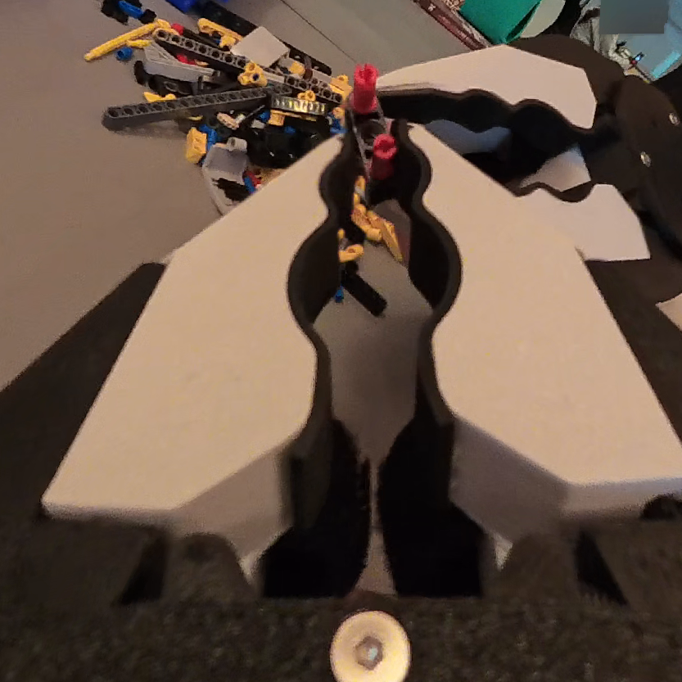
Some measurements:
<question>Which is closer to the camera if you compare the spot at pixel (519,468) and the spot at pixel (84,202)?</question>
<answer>The spot at pixel (519,468)</answer>
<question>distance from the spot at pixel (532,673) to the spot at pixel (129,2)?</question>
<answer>About 0.435 metres</answer>
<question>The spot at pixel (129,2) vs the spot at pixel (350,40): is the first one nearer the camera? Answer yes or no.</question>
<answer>Yes</answer>
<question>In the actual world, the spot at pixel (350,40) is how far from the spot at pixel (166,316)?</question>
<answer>About 0.635 metres</answer>
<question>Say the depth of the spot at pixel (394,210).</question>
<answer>About 0.394 metres</answer>
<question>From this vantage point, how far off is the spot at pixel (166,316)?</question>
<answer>About 0.089 metres</answer>
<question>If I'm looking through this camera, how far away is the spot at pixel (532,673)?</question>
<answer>About 0.055 metres</answer>
